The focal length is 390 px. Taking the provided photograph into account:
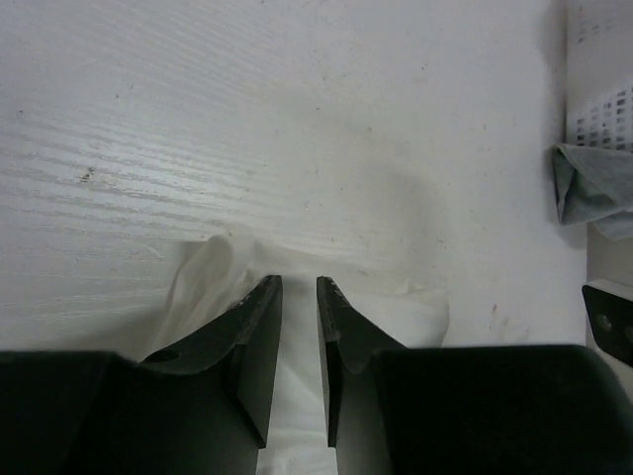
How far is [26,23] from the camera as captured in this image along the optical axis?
108 millimetres

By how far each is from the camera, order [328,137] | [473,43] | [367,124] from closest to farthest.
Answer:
[328,137] → [367,124] → [473,43]

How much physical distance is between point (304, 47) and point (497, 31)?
0.26 meters

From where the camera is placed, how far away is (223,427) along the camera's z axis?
2.82 inches

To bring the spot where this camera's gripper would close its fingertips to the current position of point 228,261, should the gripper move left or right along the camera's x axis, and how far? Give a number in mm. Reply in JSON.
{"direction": "left", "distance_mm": 27}

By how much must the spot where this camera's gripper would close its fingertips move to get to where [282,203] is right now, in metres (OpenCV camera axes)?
(-0.007, -0.034, 0.024)

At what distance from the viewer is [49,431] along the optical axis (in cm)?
3.1

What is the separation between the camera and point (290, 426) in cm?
17.6

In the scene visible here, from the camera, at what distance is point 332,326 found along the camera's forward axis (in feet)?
0.31

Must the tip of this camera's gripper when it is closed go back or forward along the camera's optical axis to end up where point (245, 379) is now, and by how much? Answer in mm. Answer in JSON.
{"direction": "back", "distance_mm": 58}

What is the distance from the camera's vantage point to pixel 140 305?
5.16 inches

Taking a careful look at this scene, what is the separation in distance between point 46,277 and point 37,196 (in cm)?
2.4

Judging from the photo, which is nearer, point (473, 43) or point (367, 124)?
point (367, 124)

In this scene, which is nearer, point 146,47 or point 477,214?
point 146,47

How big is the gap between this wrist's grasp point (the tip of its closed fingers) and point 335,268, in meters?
0.05

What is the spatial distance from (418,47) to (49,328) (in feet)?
0.84

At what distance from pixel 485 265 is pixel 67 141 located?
31.4 cm

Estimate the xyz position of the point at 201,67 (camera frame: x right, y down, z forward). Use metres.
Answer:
(-0.041, -0.067, 0.145)

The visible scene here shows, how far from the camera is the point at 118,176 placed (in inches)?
4.95

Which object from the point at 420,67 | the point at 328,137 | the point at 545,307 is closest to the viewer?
the point at 328,137

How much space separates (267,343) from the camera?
0.14m

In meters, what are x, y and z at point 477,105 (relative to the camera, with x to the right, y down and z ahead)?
(0.139, -0.114, 0.316)

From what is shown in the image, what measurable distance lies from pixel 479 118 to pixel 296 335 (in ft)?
0.83

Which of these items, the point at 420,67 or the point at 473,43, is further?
the point at 473,43

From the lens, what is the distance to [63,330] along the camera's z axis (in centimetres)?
11.5

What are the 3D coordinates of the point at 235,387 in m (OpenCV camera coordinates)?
(-0.016, 0.031, 0.081)

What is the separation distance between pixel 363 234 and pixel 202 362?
15.5cm
